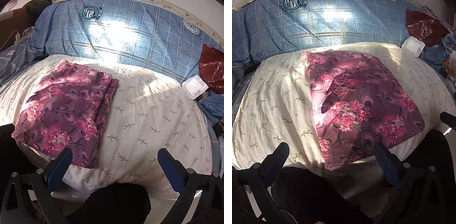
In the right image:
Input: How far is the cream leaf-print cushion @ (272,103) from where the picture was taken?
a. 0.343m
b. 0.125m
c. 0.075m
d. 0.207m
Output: d. 0.207m
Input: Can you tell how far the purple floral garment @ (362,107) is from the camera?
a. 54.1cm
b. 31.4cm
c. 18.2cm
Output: c. 18.2cm
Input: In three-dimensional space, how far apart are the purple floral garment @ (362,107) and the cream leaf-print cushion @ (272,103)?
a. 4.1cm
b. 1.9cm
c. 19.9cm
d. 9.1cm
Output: c. 19.9cm
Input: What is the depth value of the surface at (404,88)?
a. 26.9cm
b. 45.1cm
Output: a. 26.9cm
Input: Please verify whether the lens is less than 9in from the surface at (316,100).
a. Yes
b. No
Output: a. Yes
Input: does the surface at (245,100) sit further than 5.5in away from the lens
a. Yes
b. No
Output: a. Yes
